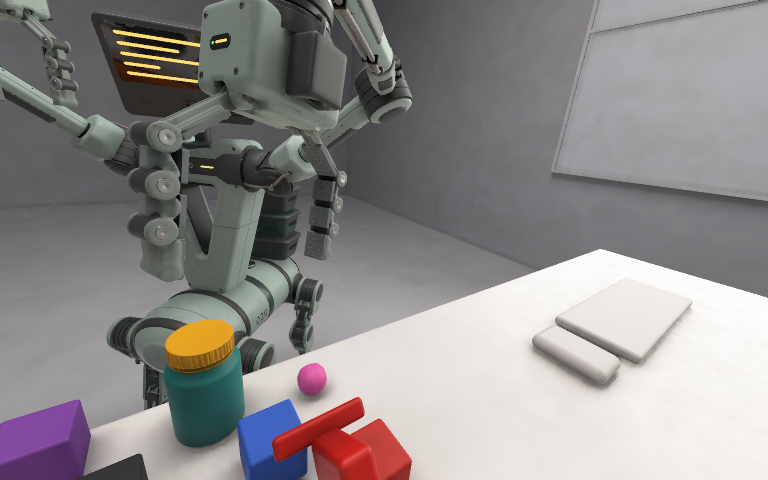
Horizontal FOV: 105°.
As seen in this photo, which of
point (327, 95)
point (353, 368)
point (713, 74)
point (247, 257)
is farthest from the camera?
point (713, 74)

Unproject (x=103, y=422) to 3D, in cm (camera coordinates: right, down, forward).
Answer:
(-110.6, 72.0, 117.3)

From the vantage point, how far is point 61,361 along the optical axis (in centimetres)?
144.2

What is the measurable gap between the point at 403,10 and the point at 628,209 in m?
3.838

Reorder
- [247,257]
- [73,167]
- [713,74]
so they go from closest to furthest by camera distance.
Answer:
[247,257] < [713,74] < [73,167]

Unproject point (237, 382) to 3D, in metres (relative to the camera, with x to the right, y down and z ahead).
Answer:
(-0.180, 0.175, 0.366)

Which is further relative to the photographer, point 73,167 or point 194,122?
point 73,167

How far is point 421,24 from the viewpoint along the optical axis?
3.919 meters

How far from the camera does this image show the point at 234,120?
0.708 m

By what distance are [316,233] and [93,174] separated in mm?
5242

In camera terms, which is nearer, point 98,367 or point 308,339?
point 308,339

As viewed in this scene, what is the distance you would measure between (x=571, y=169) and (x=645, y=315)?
233.7cm

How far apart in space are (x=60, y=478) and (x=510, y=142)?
138.17 inches

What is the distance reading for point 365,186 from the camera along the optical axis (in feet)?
18.039

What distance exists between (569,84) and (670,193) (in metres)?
1.212

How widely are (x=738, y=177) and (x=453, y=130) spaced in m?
2.484

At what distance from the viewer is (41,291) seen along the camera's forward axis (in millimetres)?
1980

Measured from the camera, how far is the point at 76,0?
3.356 m

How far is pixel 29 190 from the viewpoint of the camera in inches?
141.36

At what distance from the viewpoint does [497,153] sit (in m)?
3.261

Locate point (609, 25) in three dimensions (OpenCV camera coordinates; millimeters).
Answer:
(1745, -1660, 2303)

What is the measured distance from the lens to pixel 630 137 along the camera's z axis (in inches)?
89.88

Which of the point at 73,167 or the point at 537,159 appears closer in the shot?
the point at 537,159
